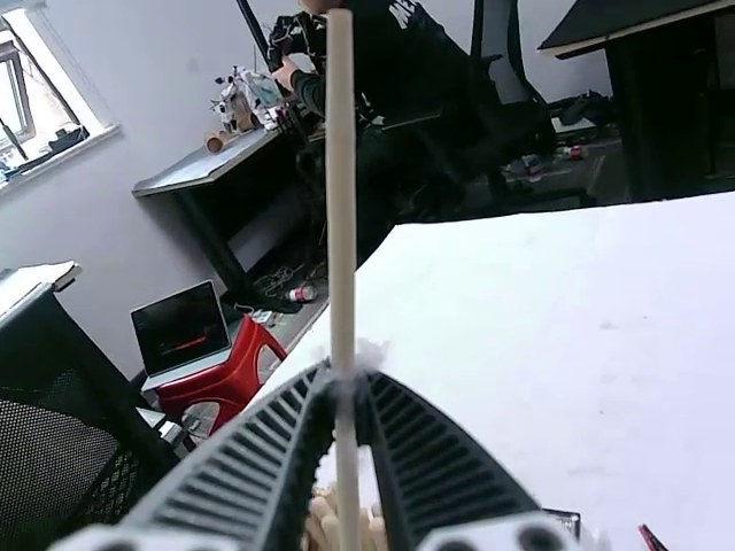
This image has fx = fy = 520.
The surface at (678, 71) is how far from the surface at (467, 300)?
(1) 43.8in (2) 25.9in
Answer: (1) 43.8in
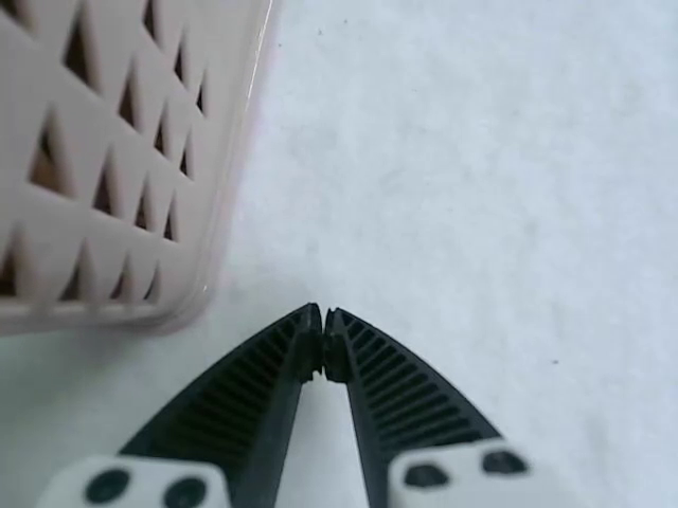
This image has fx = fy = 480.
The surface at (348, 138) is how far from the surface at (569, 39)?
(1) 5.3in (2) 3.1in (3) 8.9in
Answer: (2) 3.1in
